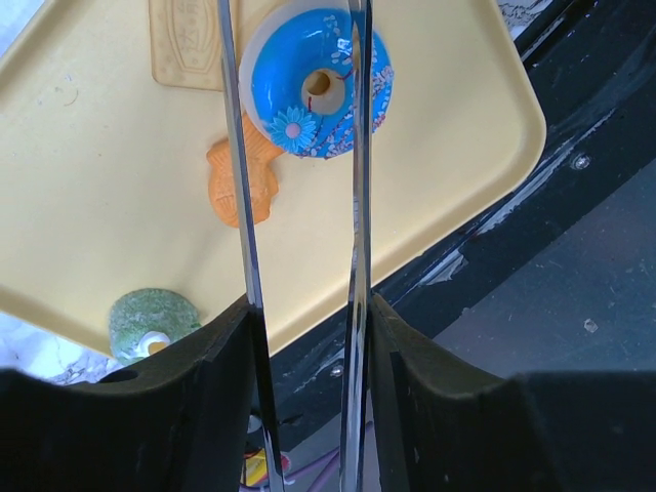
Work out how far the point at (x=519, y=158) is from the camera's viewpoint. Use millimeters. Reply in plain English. From where the picture was taken, the point at (x=519, y=158) is about 244 millimeters away.
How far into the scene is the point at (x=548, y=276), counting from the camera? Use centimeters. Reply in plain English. The point at (x=548, y=276) sits 32.2 centimeters from the camera.
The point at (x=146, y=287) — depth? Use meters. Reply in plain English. In this image, the depth of the point at (x=146, y=287) is roughly 0.256 meters.
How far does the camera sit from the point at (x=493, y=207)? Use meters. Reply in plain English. Looking through the camera, the point at (x=493, y=207) is about 0.268 meters away.
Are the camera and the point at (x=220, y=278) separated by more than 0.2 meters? Yes
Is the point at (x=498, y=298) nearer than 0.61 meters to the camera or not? Yes
